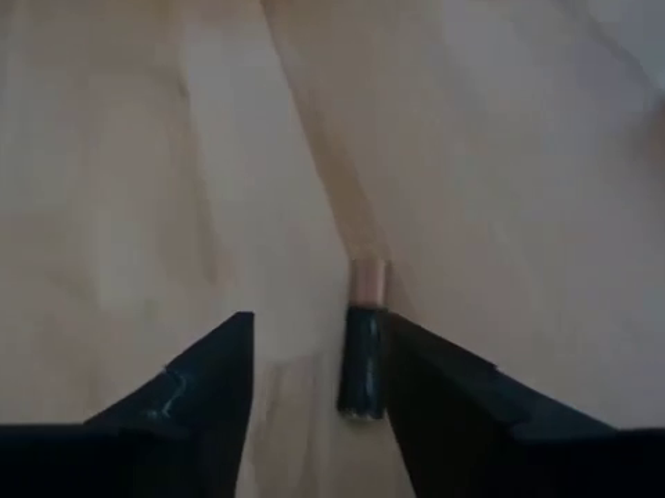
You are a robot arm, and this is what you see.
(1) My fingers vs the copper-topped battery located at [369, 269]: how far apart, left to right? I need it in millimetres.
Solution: right: 24
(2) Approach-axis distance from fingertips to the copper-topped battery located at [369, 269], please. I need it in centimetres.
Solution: 5.1
